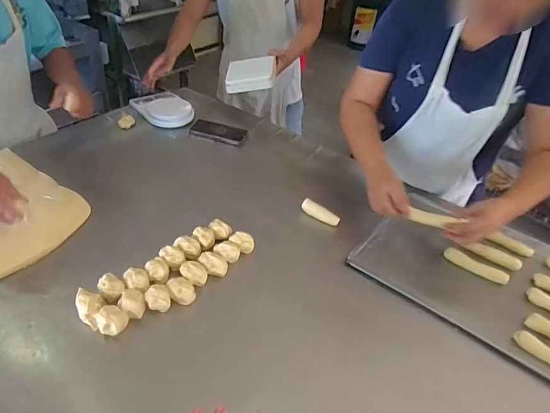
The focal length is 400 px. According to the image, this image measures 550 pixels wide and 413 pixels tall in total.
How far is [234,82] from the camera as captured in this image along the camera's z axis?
1304 mm

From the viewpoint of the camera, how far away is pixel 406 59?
97.1 centimetres

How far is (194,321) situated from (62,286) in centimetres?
26.5

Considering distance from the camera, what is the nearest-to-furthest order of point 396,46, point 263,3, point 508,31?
point 508,31 < point 396,46 < point 263,3

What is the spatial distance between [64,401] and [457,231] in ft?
2.545

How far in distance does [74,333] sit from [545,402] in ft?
2.576

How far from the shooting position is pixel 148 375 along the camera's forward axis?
597 mm

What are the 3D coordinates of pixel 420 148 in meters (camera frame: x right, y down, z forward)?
(0.342, -0.136, 1.005)

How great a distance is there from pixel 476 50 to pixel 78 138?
104.4 centimetres

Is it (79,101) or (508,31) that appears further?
(79,101)

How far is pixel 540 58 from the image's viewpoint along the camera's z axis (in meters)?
0.890

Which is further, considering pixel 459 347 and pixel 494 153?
pixel 494 153

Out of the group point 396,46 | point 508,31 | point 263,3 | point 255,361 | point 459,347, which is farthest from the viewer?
point 263,3

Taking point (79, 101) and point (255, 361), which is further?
point (79, 101)

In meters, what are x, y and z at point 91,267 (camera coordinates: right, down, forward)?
(-0.371, 0.123, 0.762)

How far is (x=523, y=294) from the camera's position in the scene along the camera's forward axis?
850mm

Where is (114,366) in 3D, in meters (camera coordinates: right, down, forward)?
(-0.259, 0.258, 0.603)

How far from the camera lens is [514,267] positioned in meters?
0.884

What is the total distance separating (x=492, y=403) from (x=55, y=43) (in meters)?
1.353

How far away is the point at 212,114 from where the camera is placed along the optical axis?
51.48 inches

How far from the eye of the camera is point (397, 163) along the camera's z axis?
3.451ft

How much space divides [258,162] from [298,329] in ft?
1.870

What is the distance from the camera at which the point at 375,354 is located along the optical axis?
678mm
